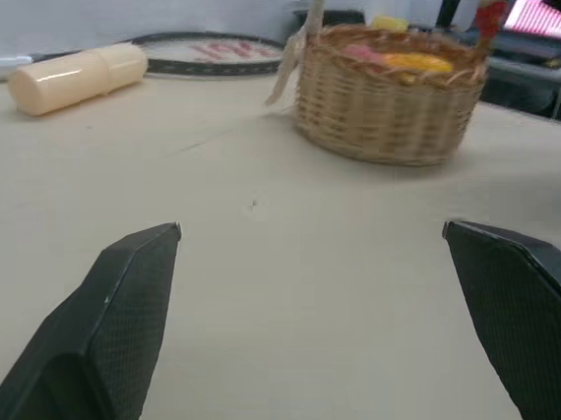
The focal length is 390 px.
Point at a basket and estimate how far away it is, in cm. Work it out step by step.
Pixel: (387, 117)
Opposite edges: (300, 29), (485, 80)
Apparent size = √((485 - 300)² + (80 - 29)²) = 192 px
True size ≈ 20.4 cm
Depth = focal length · true size / apparent size = 390 · 20.4 / 192 = 41.4 cm
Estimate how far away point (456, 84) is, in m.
0.361
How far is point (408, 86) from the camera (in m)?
0.357
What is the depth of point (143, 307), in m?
0.076
